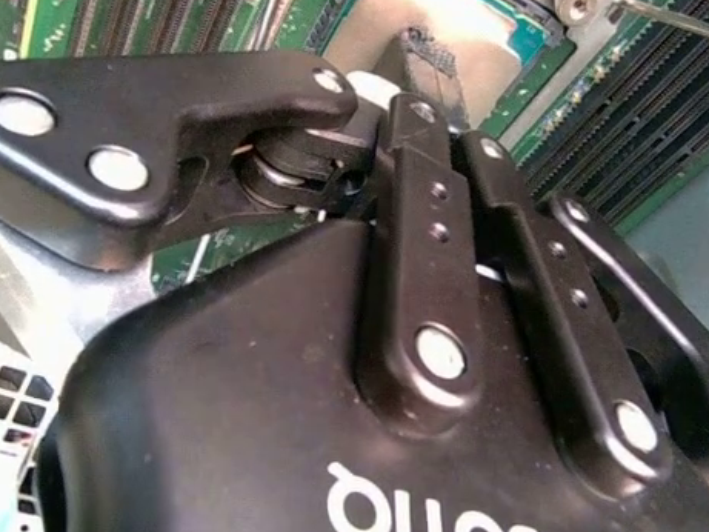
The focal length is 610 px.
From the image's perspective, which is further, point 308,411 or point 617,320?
point 617,320

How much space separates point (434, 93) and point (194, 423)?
0.370 feet

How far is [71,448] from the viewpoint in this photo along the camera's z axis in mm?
63

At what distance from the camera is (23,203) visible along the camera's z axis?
0.246 feet

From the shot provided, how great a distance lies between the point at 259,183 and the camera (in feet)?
0.405

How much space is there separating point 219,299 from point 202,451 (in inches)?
0.79

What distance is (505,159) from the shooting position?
13.1cm

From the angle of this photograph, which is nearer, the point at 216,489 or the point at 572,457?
the point at 216,489

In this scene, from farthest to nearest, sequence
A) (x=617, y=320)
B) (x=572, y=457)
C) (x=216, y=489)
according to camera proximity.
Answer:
(x=617, y=320)
(x=572, y=457)
(x=216, y=489)

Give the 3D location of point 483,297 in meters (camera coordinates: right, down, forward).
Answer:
(0.021, 0.005, 0.098)

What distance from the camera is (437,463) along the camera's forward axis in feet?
0.233

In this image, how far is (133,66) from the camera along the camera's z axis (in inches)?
3.69

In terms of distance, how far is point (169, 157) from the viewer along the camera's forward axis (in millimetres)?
84

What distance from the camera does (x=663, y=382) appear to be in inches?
4.48

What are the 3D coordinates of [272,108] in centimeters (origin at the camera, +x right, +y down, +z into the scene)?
(-1.4, -2.8, 10.7)

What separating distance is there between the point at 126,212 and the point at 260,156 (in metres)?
0.051

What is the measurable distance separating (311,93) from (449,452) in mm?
71

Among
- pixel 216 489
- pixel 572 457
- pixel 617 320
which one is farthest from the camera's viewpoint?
pixel 617 320

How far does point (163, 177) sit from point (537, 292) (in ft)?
0.192

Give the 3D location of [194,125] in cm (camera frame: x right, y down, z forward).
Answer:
(-2.5, -2.2, 9.5)

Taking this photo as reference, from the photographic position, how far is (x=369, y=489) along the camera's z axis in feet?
0.212

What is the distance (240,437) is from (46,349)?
3.3 centimetres
